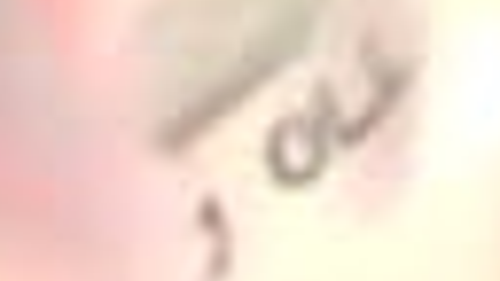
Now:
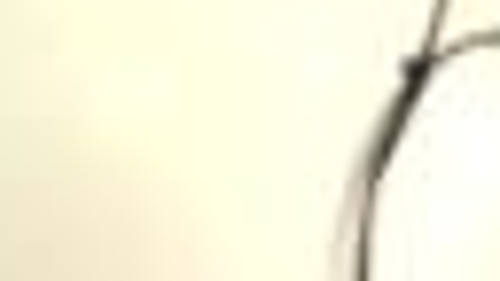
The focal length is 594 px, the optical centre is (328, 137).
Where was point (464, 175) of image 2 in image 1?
out of view
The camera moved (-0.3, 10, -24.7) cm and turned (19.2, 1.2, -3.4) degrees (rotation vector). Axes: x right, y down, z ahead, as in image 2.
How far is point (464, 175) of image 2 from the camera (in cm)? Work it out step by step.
Match in image 1: out of view, so can't triangulate
Depth ~ 32.4 cm
